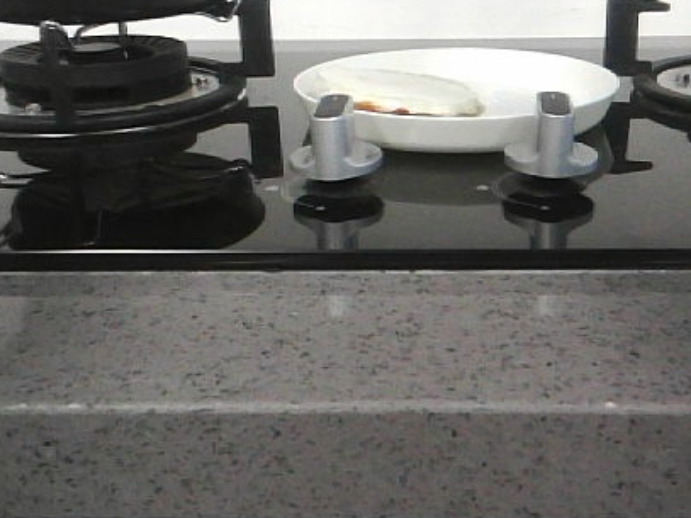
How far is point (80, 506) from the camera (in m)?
0.246
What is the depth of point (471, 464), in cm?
23.8
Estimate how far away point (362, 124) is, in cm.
41.0
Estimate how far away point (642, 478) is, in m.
0.239
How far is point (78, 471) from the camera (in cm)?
24.2
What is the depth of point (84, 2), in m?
0.442
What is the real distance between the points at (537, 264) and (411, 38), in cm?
52.4
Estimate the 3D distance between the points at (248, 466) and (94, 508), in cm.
4.9
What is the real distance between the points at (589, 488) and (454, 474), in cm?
3.9
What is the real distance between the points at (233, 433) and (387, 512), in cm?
5.1
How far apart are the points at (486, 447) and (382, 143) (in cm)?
21.1
